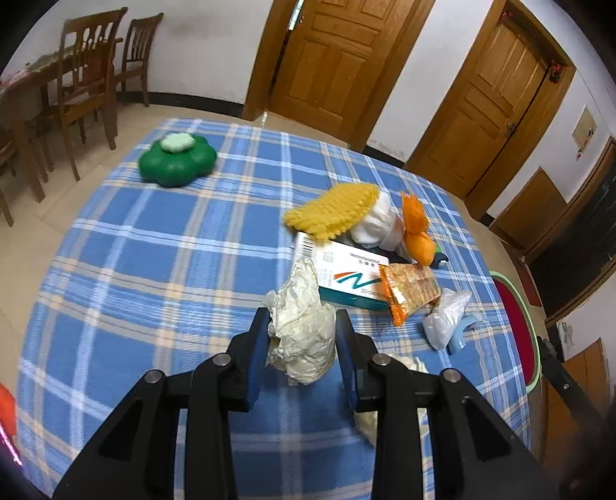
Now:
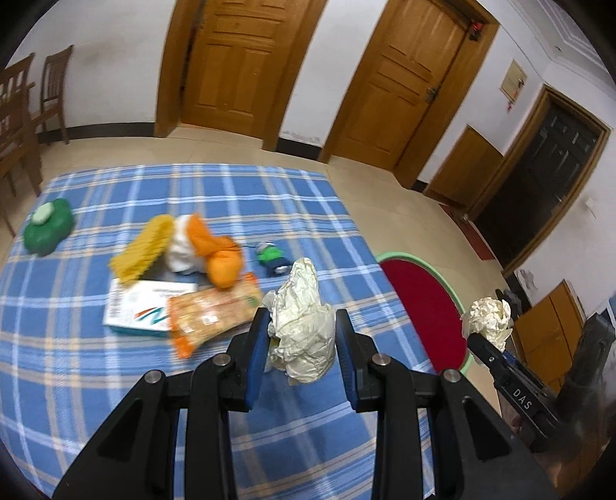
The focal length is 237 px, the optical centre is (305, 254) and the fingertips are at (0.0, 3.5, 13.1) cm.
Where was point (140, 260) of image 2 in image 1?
[346, 220]
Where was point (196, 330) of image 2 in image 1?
[408, 300]
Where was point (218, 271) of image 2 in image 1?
[427, 249]
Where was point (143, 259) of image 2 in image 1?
[349, 220]
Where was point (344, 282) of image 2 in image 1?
[474, 286]
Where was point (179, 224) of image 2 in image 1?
[380, 197]
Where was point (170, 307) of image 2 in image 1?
[381, 274]
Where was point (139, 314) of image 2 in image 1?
[338, 276]
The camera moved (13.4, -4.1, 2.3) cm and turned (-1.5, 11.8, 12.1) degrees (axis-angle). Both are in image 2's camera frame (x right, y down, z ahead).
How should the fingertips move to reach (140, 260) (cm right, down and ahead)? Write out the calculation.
Same point in image 1: (346, 220)
Lens distortion: too large to triangulate
Depth ≈ 17.6 cm
Right of the camera ≈ -14.8 cm
Down from the camera ≈ 0.5 cm
From the fingertips = (right, down, depth) - fingertips = (-14.8, 0.5, 17.6) - (0.0, 3.5, 13.1) = (-14.8, -3.0, 4.5) cm
Is that point where the fingertips would close? no
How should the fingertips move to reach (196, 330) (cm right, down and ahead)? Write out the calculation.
Same point in image 1: (408, 300)
Lens distortion: too large to triangulate
Depth ≈ 16.2 cm
Right of the camera ≈ -8.4 cm
Down from the camera ≈ 5.9 cm
From the fingertips = (right, down, depth) - fingertips = (-8.4, 5.9, 16.2) - (0.0, 3.5, 13.1) = (-8.4, 2.4, 3.1) cm
Is that point where the fingertips would close? no
